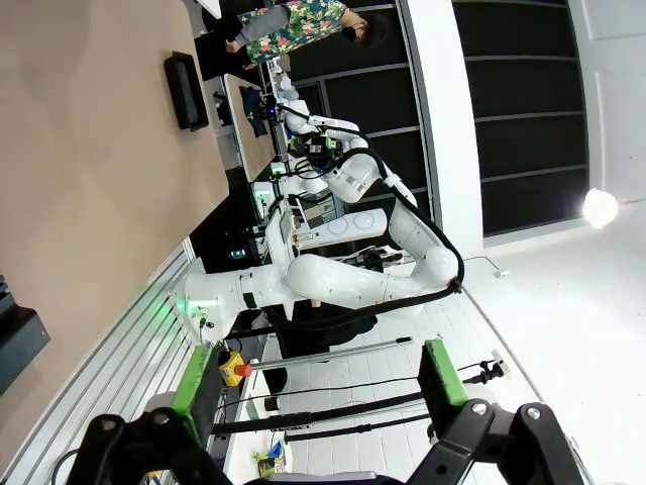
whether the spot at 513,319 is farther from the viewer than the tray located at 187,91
yes
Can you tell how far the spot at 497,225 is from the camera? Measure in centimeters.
I'd say 501.5 centimeters.
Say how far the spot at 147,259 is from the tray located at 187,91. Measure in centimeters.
About 45.5 centimeters apart.
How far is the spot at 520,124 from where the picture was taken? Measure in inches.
Estimated at 177.8 inches.
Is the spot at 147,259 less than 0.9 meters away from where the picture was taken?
yes
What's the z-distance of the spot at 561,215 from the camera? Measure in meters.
I'd estimate 5.019 meters.
